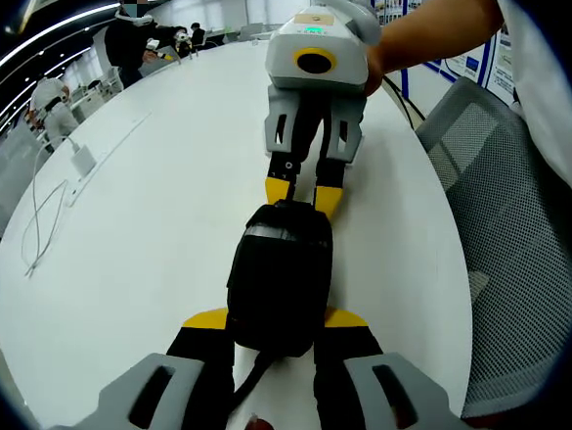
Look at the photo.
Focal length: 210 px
Operator: How far does the spot at pixel (330, 319) lie from the point of view of this shot? [millimeters]
Robot: 89 mm, roughly.
Operator: Tell me the distance from the viewpoint to the spot at pixel (333, 275). [millimeters]
Robot: Approximately 162 mm.
Operator: please estimate depth for the spot at pixel (190, 113)
[millimeters]
Robot: 349 mm or so.
Operator: From the viewpoint of this shot, is the spot at pixel (133, 255) under 100 mm away? Reply YES or NO.
Robot: NO
Operator: At what distance from the camera does the spot at pixel (351, 183) appear? [millimeters]
Robot: About 223 mm from the camera.
Operator: How far back from the lens is the spot at pixel (307, 382)? [millimeters]
Robot: Looks like 110 mm.
Operator: How far is the spot at pixel (351, 183) to the spot at pixel (133, 255)? [millimeters]
Robot: 249 mm
Operator: How far into the scene is the spot at pixel (298, 64), counting from the camera? [millimeters]
Robot: Looks like 107 mm.
